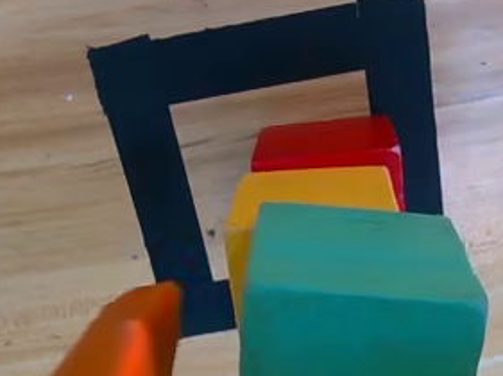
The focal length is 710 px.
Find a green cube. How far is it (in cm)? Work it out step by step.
Location: (364, 310)
Edges: (240, 336), (479, 355)
Size in pixels = √((479 − 240)² + (355 − 336)²) = 240 px
Physical size ≈ 3.6 cm
Depth = focal length × physical size / size in pixels = 710 × 3.6 / 240 = 10.7 cm
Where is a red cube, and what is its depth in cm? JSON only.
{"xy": [364, 140], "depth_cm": 19.6}
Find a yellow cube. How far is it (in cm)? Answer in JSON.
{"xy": [351, 185], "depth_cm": 16.9}
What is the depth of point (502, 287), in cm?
24.9
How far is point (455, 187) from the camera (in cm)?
23.3
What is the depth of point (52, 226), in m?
0.237
